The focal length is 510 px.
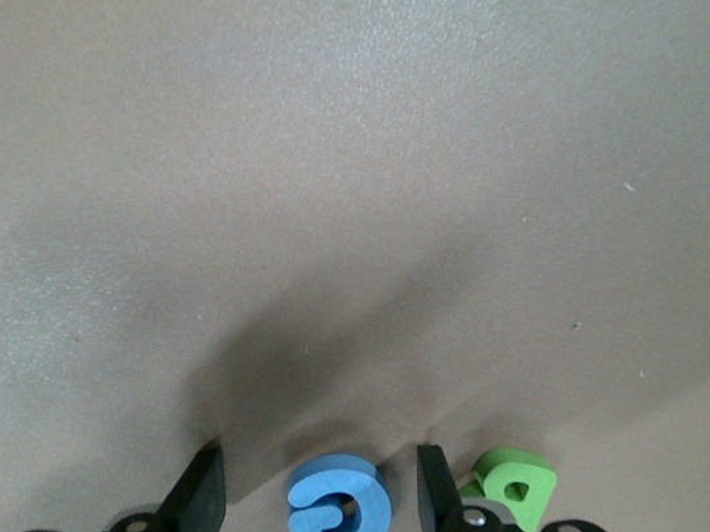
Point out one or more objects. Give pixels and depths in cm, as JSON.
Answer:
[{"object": "blue letter", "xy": [339, 506], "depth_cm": 14.6}, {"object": "green letter", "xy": [511, 485], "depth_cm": 15.7}]

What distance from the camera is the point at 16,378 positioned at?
0.463 feet

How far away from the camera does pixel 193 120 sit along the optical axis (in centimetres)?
13.2

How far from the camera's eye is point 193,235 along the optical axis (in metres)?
0.138

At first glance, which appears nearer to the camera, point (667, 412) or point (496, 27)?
point (496, 27)

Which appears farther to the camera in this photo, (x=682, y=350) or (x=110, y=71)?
(x=682, y=350)

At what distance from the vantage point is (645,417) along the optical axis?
0.524 ft

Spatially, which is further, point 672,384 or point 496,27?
point 672,384

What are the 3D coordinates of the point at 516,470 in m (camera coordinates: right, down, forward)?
(0.048, 0.061, 0.151)

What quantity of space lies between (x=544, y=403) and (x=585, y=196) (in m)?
0.063

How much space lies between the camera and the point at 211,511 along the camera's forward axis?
0.454 ft

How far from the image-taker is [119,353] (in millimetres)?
142

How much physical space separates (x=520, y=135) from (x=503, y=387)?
7.4 centimetres

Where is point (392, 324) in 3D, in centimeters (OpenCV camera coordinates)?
(1.1, 1.7, 14.7)

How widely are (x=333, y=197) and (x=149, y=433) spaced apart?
87 mm

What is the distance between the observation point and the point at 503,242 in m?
0.145

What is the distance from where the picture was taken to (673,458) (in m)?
0.164
